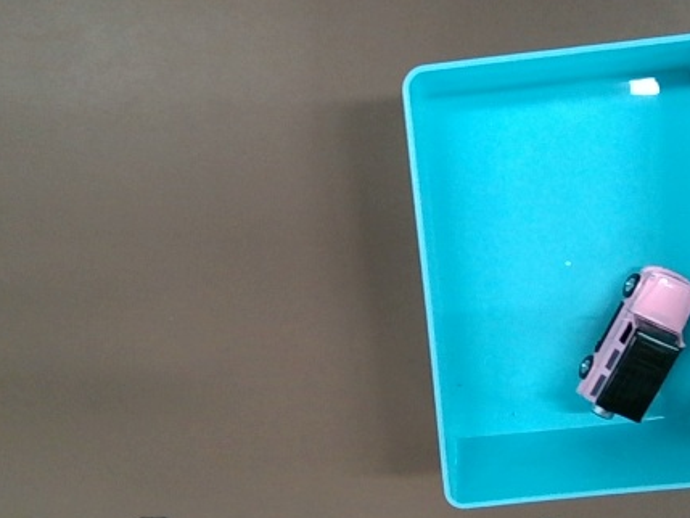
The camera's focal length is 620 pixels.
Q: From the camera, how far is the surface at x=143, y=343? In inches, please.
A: 22.5
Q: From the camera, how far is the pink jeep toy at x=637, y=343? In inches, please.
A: 18.4
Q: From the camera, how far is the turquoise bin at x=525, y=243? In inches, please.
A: 20.4
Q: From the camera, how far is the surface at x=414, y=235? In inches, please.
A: 20.9
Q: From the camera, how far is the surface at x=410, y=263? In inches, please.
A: 21.0
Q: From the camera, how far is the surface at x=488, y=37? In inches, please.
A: 19.7
